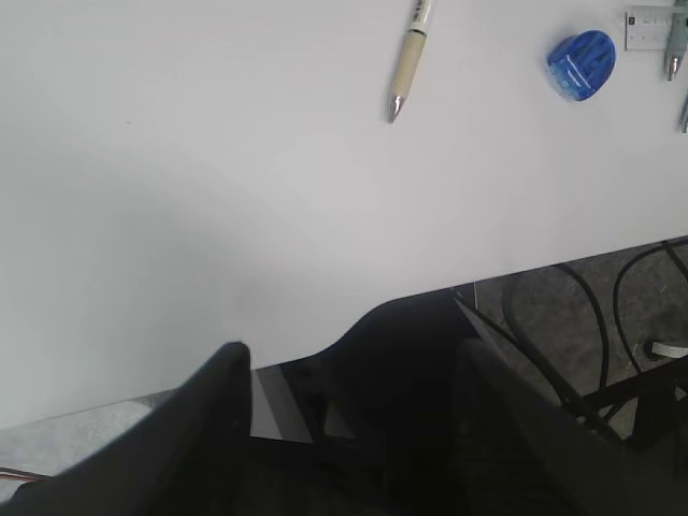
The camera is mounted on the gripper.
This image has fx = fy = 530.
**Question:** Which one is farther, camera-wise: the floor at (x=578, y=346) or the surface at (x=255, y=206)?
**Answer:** I'd go with the floor at (x=578, y=346).

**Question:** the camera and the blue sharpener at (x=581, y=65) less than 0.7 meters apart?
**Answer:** Yes.

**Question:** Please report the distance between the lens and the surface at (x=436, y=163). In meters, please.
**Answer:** Roughly 0.338 meters from the viewpoint.

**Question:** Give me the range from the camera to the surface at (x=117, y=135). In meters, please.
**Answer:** The camera is 0.284 meters from the surface at (x=117, y=135).

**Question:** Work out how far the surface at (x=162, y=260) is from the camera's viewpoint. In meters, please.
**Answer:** 0.299 meters from the camera.

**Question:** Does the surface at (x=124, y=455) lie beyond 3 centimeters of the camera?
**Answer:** Yes.

